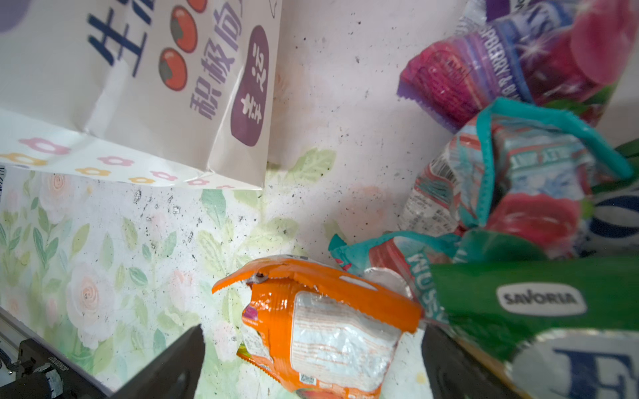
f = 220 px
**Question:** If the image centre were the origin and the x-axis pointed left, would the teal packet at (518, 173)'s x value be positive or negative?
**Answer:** Negative.

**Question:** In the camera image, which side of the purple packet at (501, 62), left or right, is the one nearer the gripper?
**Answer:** Left.

